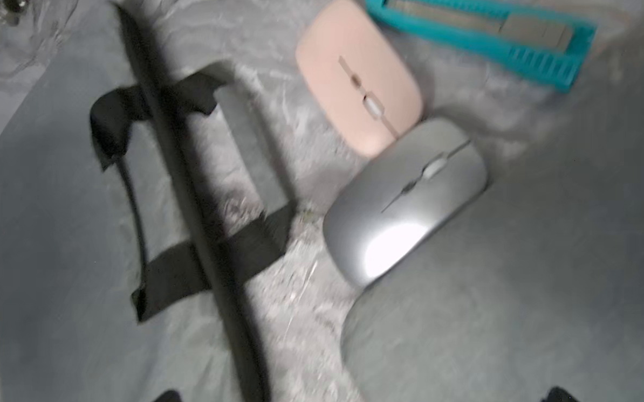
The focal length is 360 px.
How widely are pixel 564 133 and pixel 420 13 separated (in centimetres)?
10.6

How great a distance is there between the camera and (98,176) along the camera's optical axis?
0.339 metres

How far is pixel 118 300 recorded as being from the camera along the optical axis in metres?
0.311

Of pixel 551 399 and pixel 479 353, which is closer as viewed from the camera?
pixel 551 399

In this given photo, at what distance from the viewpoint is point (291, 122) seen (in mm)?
271

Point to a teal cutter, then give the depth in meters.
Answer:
[480, 30], 0.192 meters

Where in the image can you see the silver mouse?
[406, 200]

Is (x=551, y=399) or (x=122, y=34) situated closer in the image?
(x=551, y=399)

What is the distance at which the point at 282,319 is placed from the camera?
0.848 ft

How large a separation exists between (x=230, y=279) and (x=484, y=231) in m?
0.184

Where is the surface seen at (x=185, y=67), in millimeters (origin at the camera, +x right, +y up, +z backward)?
(-116, 108, -340)

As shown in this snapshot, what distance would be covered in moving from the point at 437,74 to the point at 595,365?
16.3cm

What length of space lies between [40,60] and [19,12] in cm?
10.8

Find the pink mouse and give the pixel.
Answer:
[358,74]

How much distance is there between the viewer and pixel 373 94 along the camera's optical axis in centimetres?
21.0

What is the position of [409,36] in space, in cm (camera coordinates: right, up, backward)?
(5.6, 9.6, -22.4)

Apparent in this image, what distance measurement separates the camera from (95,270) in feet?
1.075

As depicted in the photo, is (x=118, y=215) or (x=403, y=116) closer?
(x=403, y=116)

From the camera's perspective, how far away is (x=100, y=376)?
0.314 m

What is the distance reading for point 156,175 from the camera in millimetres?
300
